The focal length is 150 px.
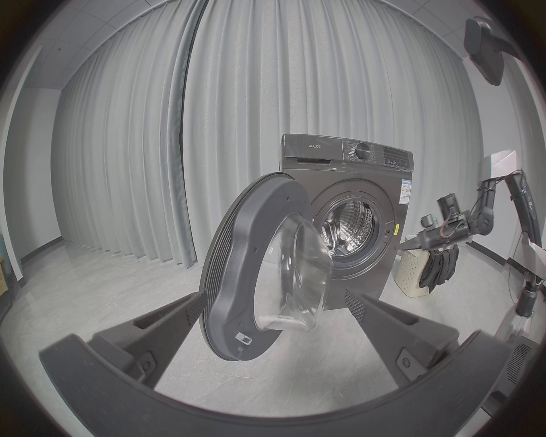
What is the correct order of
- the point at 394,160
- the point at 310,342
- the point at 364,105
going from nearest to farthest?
the point at 394,160
the point at 310,342
the point at 364,105

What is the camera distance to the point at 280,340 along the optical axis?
0.558m

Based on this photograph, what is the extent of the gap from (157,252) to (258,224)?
141.9cm

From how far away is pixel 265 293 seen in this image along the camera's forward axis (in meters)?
0.231

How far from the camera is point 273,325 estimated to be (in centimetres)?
23.7

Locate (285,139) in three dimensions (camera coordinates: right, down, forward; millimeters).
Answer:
(46, -270, 472)

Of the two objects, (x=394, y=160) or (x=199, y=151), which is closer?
(x=394, y=160)

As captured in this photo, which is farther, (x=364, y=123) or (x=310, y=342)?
(x=364, y=123)

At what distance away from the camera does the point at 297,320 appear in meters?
0.227

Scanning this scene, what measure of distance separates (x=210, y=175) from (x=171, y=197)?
314 millimetres

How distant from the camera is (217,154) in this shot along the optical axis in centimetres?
85.5

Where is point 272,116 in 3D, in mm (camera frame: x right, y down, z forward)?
(-4, -659, 842)

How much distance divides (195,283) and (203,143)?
0.970 metres

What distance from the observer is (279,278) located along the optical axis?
238 mm

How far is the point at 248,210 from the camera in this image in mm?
206

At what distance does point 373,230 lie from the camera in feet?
1.998

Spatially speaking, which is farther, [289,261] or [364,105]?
[364,105]

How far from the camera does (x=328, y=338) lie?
54.6 cm

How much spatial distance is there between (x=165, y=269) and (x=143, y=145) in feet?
3.277

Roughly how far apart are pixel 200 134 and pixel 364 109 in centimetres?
113.3

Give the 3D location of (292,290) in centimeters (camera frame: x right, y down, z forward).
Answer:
(3.4, 12.2, 23.6)

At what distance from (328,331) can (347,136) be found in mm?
1176

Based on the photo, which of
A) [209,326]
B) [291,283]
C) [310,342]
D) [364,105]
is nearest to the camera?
[209,326]
